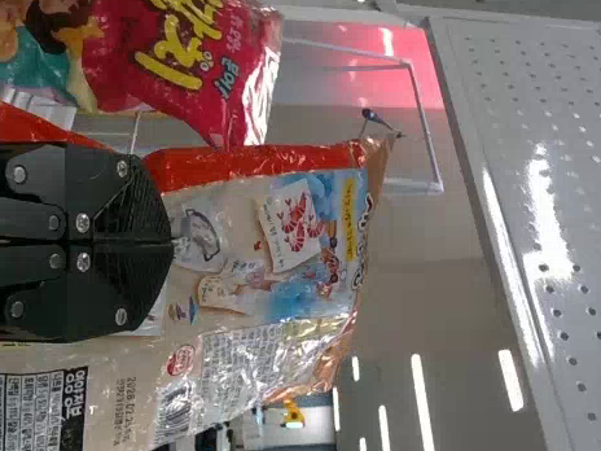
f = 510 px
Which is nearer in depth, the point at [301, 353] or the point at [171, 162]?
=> The point at [171, 162] sits closer.
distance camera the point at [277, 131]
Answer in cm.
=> Somewhere near 178.3 centimeters.
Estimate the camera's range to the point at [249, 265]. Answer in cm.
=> The point at [249, 265] sits about 22.5 centimeters away.
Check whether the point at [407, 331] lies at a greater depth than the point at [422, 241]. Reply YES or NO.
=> YES
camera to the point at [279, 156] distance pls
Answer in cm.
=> Its depth is about 23.3 centimeters.
